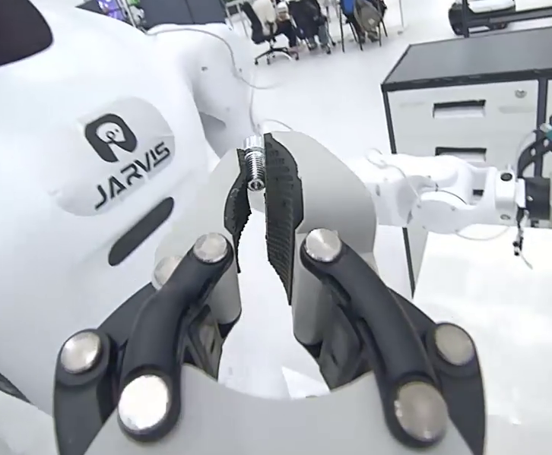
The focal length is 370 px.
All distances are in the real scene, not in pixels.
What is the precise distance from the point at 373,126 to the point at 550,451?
8.397 ft

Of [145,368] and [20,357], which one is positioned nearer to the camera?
[145,368]

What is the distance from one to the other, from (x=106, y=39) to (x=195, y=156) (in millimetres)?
122

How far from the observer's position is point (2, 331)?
0.237 m

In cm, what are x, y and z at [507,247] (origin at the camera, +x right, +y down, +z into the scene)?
(42.7, 4.1, 67.5)

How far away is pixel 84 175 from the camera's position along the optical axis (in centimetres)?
23.7

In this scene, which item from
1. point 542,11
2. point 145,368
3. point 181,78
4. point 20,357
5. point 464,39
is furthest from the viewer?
point 542,11

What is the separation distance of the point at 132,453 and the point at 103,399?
0.050 ft

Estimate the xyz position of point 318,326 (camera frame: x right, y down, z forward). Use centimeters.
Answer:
(1.0, 2.5, 9.8)

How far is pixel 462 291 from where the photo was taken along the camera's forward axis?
2.102 feet

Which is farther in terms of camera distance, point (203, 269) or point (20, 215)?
point (20, 215)

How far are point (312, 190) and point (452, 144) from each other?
3.261ft

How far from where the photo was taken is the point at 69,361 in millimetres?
73

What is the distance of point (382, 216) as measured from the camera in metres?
0.573

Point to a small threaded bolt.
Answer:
(255, 160)

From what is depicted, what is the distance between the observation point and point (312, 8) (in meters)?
4.385

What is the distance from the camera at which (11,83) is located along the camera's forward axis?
225mm

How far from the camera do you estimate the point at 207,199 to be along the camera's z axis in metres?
0.107
